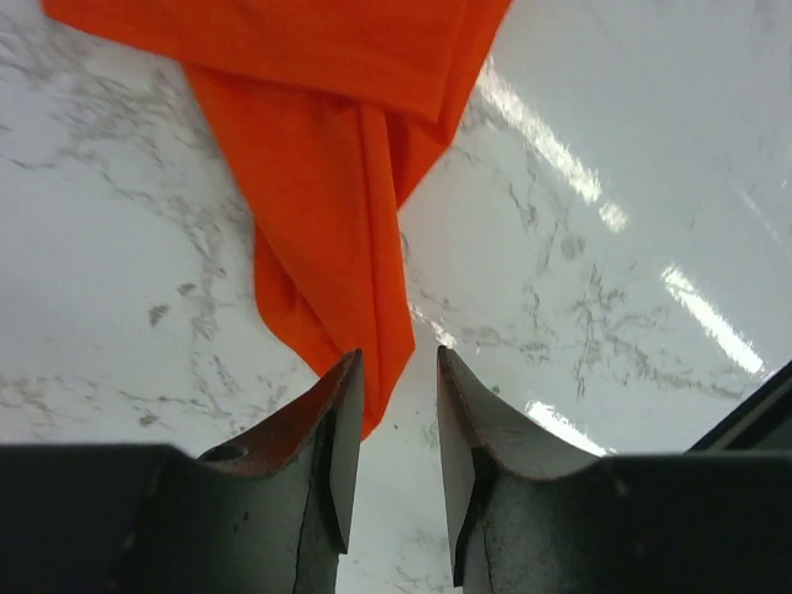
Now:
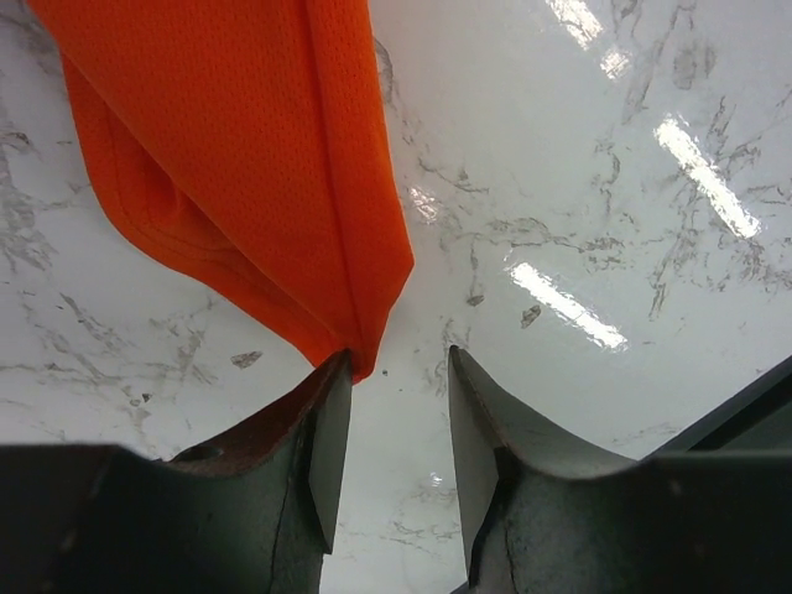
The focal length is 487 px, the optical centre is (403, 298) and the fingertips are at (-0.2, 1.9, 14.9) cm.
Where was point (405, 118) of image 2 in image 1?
[414, 269]
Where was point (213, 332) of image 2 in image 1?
[293, 386]
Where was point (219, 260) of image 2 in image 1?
[308, 341]
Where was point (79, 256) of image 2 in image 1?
[230, 334]
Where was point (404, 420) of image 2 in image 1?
[407, 467]
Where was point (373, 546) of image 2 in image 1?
[379, 588]
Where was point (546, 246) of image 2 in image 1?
[499, 346]
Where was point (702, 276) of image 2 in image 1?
[608, 373]
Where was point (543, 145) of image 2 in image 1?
[492, 286]
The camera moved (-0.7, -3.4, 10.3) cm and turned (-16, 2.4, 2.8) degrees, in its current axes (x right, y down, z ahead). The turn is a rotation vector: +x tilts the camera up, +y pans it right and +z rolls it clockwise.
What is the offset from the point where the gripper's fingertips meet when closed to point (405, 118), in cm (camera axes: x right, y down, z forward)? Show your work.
In image 1: (414, 269)
Lens distortion: small
Corrected for the turn = (414, 269) rotated by (16, -2.4, -2.8) degrees = (389, 126)
Disparity in x = 389 - 405 = -16 px
Pixels from centre = 389 - 403 = -14 px
Depth = (focal length * move right - pixels from centre * move ahead) / disparity = (487 * (-0.7) - (-14) * 10.3) / (-16) = (-340.9 - (-144.2)) / (-16) = -196.7 / (-16) = 12.3 cm
Right of the camera = (x - centre x) * depth / focal length = (405 - 403) * 12.3 / 487 = 0.1 cm
Down from the camera = (y - centre y) * depth / focal length = (118 - 298) * 12.3 / 487 = -4.5 cm
From the fingertips = (right, down, depth) - fingertips = (0.1, -4.5, 12.3) - (-0.2, 1.9, 14.9) = (0.3, -6.4, -2.6) cm
Is that point where the fingertips would close? no
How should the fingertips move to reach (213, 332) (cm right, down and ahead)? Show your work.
In image 1: (293, 386)
Lens distortion: small
Corrected for the turn = (293, 386) rotated by (16, -2.4, -2.8) degrees = (274, 255)
Disparity in y = 255 - 332 = -77 px
Pixels from centre = 255 - 298 = -43 px
Depth = (focal length * move down - pixels from centre * move ahead) / disparity = (487 * (-3.4) - (-43) * 10.3) / (-77) = (-1655.8 - (-442.9)) / (-77) = -1212.9 / (-77) = 15.8 cm
Right of the camera = (x - centre x) * depth / focal length = (213 - 403) * 15.8 / 487 = -6.2 cm
Down from the camera = (y - centre y) * depth / focal length = (332 - 298) * 15.8 / 487 = 1.1 cm
From the fingertips = (right, down, depth) - fingertips = (-6.2, 1.1, 15.8) - (-0.2, 1.9, 14.9) = (-6.0, -0.8, 0.9) cm
Is that point where the fingertips would close? no
